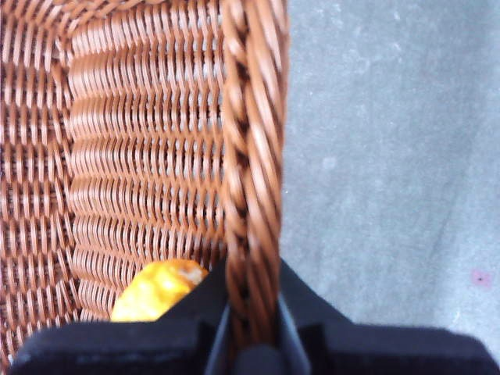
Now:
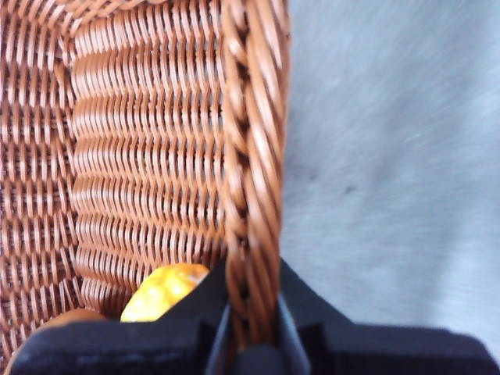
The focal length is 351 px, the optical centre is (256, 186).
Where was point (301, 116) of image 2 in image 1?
hidden
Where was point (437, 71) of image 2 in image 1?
[298, 143]
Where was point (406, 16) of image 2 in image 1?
hidden
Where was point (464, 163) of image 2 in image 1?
[321, 203]
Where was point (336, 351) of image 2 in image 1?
on the gripper
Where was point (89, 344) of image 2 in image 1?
on the gripper
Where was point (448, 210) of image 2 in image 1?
[315, 237]
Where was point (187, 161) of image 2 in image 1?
moved
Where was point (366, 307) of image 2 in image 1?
hidden
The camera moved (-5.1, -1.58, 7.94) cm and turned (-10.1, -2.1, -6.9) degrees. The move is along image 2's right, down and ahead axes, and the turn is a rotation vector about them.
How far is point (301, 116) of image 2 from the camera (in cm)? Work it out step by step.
Same point in image 1: hidden, so can't triangulate
Estimated depth ~ 23.4 cm
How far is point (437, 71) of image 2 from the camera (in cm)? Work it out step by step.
Same point in image 1: (298, 143)
Lens distortion: small
With the camera's turn undone = (298, 143) rotated by (10.1, 2.1, 6.9) degrees = (322, 84)
Parallax in x = 322 - 437 = -115 px
Pixels from centre = 322 - 256 = 66 px
Depth = (focal length * move right - pixels from centre * move ahead) / parallax = (351 * (-5.1) - 66 * 7.94) / (-115) = (-1790.1 - 524.04) / (-115) = -2314.14 / (-115) = 20.1 cm
